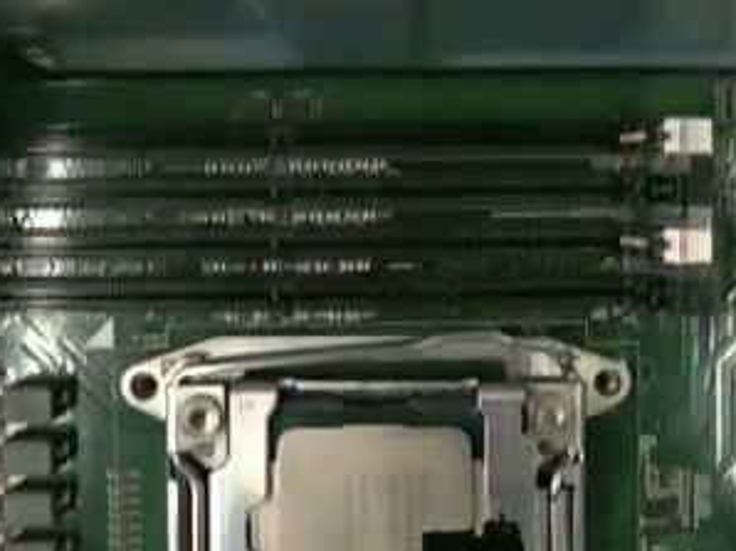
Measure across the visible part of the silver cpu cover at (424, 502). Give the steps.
Actual size ~ 8.1 cm
Edges: (170, 508), (580, 499)
Size in the image = sqrt((580 - 170)**2 + (508 - 499)**2) = 410 px
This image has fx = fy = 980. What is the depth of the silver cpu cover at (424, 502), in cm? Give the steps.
Distance from the camera = focal length * actual size / size in the image = 980 * 8.1 / 410 = 19.4 cm
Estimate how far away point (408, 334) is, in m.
0.20
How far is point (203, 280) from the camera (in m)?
0.20
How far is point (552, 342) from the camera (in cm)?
19.5
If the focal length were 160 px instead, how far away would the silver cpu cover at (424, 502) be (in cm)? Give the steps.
Distance from the camera = focal length * actual size / size in the image = 160 * 8.1 / 410 = 3.2 cm
